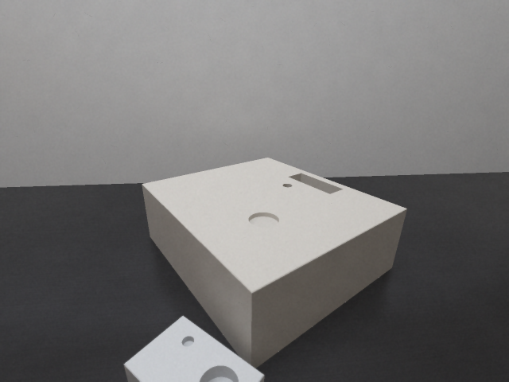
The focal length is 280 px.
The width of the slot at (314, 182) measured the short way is 2.2 cm.
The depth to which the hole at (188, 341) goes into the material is 0.5 cm.
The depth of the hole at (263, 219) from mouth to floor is 0.4 cm.
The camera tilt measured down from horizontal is 23 degrees.
